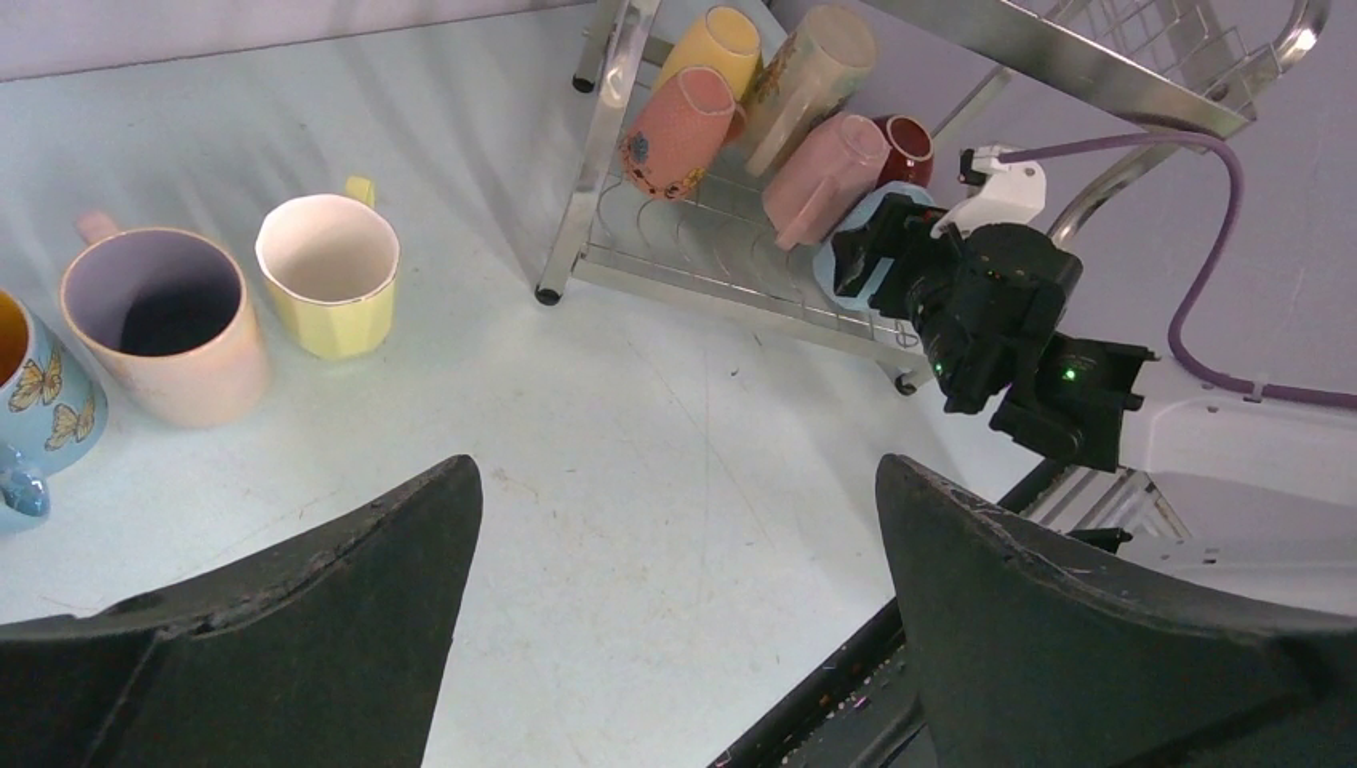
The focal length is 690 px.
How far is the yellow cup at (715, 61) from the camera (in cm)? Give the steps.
Physical size ≈ 7.1 cm
Edge pixels: (679, 43), (750, 79)
Apparent size = √((750 − 679)² + (79 − 43)²) = 80 px
Depth = focal length × physical size ÷ apparent size = 690 × 7.1 ÷ 80 = 61.2 cm
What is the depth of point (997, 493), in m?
0.719
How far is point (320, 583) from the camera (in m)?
0.084
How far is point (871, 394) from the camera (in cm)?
70.5
